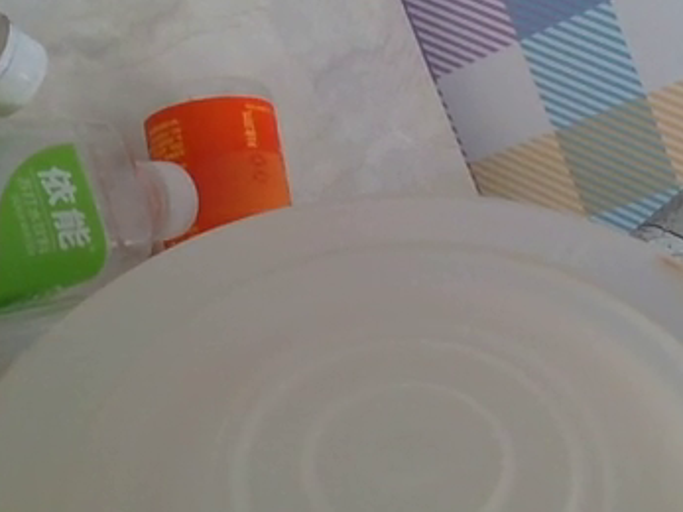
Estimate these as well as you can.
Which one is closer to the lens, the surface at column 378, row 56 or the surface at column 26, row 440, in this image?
the surface at column 26, row 440
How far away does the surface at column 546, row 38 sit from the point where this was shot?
approx. 0.682m
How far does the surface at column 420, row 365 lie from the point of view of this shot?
approx. 0.073m
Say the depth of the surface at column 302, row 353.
approx. 0.074m
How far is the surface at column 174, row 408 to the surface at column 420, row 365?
approx. 0.023m
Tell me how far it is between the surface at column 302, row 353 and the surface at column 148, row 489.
approx. 0.018m
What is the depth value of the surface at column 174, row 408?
approx. 0.072m
